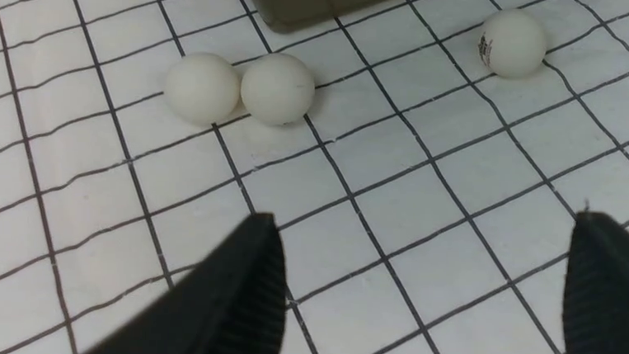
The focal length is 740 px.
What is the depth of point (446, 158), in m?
0.410
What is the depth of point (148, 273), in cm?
36.6
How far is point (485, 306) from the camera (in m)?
0.354
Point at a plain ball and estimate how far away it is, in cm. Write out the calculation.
Location: (203, 87)
Endpoints: (164, 89), (239, 89)
Size in the image = 239 − 164 = 75 px
Actual size ≈ 4.0 cm
Depth = focal length × actual size / size in the image = 740 × 4.0 / 75 = 39.5 cm
